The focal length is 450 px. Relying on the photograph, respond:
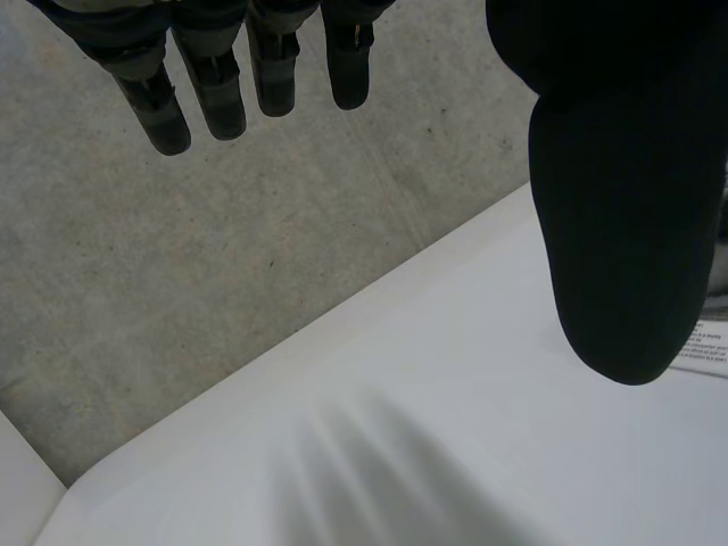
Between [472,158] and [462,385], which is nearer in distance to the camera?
[462,385]

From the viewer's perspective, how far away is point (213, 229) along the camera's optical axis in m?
0.59

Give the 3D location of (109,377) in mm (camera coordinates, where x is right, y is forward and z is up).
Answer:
(-321, 557, -126)

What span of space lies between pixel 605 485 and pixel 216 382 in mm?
519

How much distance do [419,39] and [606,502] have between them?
664 millimetres

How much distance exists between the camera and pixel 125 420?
566mm

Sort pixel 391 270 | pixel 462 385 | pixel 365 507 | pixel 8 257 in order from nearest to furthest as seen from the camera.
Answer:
pixel 365 507
pixel 462 385
pixel 8 257
pixel 391 270

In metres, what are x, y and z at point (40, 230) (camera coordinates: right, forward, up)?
(-0.384, 0.524, 0.055)

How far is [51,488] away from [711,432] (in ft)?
2.04

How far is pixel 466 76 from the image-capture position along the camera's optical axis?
69.2 cm

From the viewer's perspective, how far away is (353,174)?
0.64 meters

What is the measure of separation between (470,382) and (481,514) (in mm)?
104

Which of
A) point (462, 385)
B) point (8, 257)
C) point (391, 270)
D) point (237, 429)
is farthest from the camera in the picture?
point (391, 270)

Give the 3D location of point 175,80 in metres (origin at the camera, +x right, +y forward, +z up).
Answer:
(-0.239, 0.560, 0.248)

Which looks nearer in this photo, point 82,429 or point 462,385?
point 462,385

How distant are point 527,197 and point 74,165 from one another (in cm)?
60.0

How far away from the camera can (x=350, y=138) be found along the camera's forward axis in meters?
0.64

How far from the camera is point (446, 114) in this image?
0.69 meters

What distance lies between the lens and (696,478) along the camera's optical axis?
15.7cm

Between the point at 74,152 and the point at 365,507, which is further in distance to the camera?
the point at 74,152

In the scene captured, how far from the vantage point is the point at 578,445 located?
0.20 meters

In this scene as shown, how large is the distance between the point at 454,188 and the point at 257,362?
1.286ft

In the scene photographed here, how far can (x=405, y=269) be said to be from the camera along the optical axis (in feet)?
2.09
